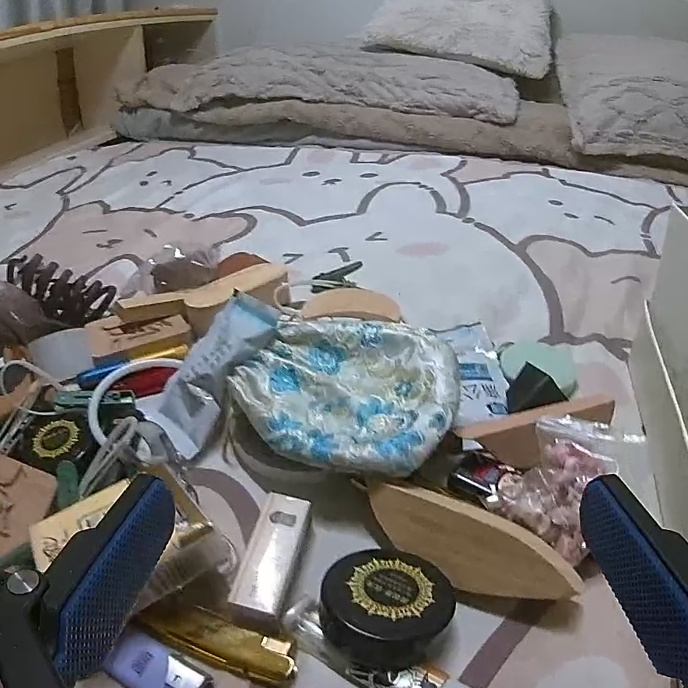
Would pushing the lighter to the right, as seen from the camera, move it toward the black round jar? yes
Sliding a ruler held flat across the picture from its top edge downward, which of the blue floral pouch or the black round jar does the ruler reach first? the blue floral pouch
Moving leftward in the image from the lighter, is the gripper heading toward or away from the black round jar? away from
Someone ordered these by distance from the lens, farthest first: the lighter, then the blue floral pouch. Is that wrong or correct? wrong
